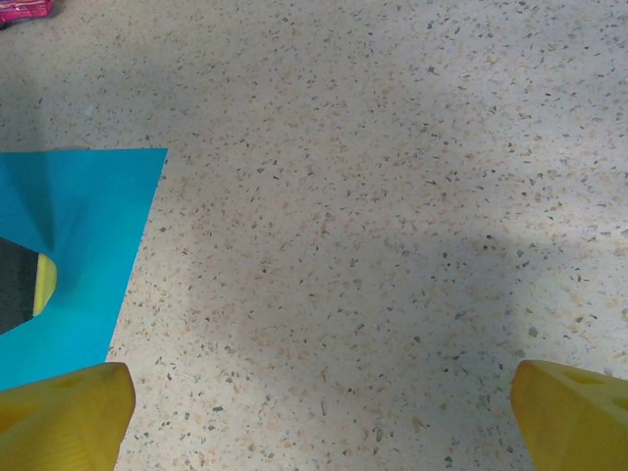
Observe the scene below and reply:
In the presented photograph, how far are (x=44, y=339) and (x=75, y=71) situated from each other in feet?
0.72

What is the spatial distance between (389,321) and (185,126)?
18.5 cm

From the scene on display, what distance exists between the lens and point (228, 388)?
0.19 metres

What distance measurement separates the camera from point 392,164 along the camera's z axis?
7.90 inches

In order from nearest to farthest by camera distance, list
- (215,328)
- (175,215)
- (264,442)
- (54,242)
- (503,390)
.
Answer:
(503,390)
(264,442)
(215,328)
(175,215)
(54,242)

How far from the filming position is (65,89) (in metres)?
0.32

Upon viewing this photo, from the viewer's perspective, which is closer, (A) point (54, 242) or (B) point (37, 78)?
(A) point (54, 242)

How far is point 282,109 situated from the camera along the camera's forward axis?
0.772 ft

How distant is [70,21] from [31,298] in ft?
0.92

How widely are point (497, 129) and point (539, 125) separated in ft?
0.06

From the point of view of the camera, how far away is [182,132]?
256 millimetres

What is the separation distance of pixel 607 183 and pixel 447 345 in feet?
0.33

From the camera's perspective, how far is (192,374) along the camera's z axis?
0.20 meters

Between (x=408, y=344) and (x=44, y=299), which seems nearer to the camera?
(x=408, y=344)

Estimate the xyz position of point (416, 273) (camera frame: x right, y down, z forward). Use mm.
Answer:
(47, 16, 180)

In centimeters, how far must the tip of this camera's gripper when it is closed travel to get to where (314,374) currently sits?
9.1

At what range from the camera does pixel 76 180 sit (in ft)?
0.90

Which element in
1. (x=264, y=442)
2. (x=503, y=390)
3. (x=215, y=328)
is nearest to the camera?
(x=503, y=390)

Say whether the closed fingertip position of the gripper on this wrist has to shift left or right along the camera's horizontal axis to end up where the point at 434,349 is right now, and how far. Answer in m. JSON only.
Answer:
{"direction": "right", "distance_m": 0.050}

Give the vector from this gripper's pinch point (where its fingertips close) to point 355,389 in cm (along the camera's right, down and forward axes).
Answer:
(1.7, 3.3, 7.9)

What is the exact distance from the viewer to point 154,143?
0.858 ft

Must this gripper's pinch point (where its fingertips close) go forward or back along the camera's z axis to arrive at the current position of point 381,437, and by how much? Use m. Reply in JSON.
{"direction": "forward", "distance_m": 0.070}

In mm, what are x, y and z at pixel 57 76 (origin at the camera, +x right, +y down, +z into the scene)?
(-221, -140, 325)

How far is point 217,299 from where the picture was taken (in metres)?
0.21

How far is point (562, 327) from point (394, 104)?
13.6 centimetres

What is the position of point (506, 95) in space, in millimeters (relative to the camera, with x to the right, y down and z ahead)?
(97, -73, 192)

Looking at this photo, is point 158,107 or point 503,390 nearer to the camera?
point 503,390
